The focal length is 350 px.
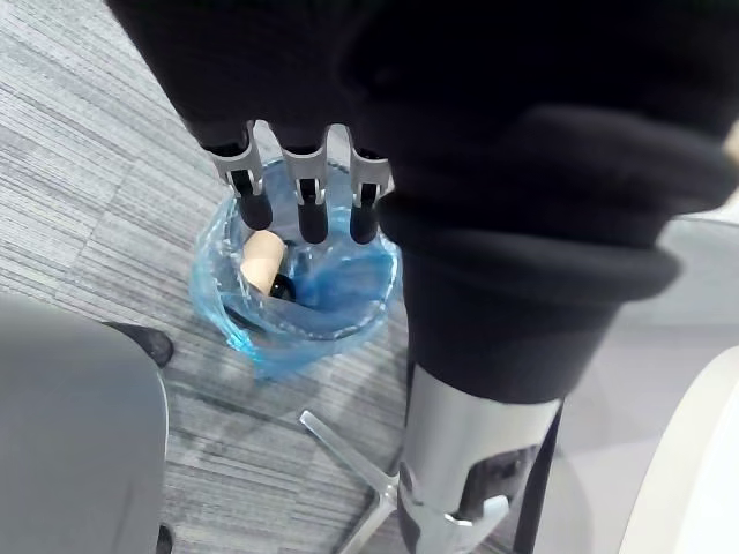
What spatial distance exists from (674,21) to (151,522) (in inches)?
7.28

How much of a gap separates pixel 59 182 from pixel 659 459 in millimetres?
698

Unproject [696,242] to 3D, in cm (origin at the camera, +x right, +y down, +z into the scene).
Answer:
(34.8, -4.9, 37.7)

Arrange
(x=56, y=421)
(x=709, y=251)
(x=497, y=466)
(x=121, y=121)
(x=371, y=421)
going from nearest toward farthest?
1. (x=497, y=466)
2. (x=56, y=421)
3. (x=709, y=251)
4. (x=121, y=121)
5. (x=371, y=421)

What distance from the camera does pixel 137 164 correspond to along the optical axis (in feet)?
1.712

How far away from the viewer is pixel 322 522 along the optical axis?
62.7 cm

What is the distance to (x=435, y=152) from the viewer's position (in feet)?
0.163

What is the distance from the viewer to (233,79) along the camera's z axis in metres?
0.070

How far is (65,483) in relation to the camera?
10.3 centimetres

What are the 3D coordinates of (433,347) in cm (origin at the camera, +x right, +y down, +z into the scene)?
(1.0, 1.0, 6.0)

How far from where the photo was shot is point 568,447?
3.013ft

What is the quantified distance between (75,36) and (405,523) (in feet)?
2.421

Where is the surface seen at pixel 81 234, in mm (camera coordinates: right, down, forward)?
(-410, -74, 483)

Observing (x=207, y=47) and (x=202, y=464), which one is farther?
(x=202, y=464)

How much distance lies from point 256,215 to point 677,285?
0.588 meters

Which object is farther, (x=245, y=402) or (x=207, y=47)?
(x=245, y=402)

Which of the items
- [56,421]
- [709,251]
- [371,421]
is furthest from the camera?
[371,421]

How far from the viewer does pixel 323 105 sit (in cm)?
6.4

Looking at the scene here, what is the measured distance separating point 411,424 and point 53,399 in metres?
0.110

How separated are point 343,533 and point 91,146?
75.8 cm

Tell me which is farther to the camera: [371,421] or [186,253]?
[371,421]

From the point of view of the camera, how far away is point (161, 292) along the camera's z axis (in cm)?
52.4

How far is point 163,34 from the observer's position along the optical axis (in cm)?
6.1
